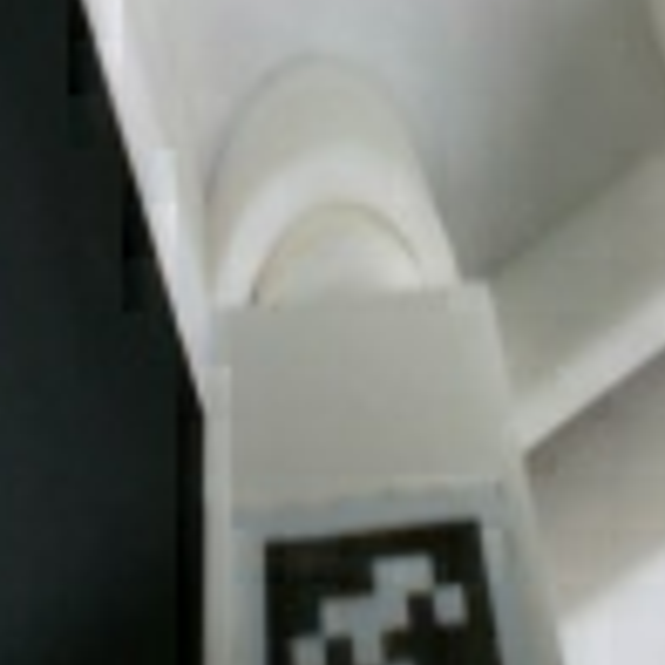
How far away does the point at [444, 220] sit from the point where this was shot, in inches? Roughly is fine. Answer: 6in.
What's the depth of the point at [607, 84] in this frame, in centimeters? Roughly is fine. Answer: 16cm.
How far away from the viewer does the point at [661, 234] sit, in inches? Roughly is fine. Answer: 6in.
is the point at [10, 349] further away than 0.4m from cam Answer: No.
